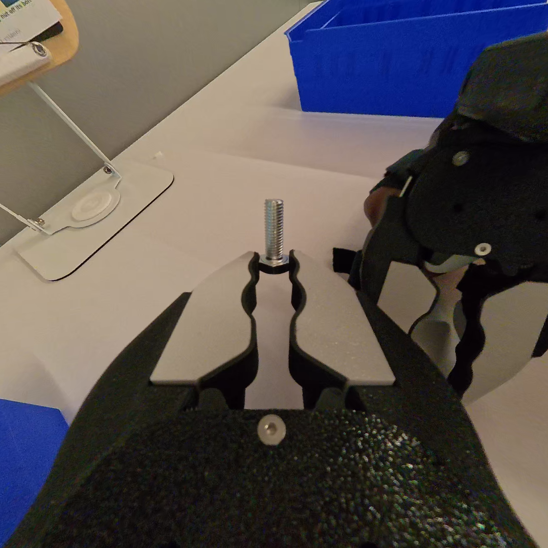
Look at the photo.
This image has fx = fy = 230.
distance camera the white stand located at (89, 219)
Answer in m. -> About 0.331 m.
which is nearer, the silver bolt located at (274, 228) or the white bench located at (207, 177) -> The silver bolt.
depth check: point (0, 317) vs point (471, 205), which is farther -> The more distant is point (0, 317).
